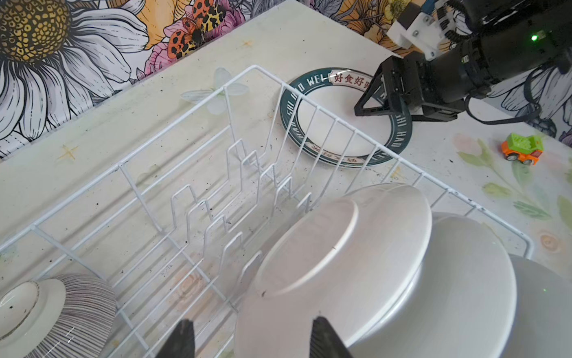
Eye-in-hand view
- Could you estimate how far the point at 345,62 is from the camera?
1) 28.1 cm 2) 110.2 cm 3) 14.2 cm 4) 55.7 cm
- 4
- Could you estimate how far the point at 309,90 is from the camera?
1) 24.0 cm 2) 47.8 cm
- 2
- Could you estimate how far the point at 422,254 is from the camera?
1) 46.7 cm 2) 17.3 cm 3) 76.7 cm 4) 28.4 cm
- 2
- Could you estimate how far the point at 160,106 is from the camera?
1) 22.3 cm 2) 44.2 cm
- 2
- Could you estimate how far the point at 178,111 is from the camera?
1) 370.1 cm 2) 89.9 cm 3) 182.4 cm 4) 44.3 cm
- 4
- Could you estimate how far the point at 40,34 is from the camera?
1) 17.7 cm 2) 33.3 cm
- 2
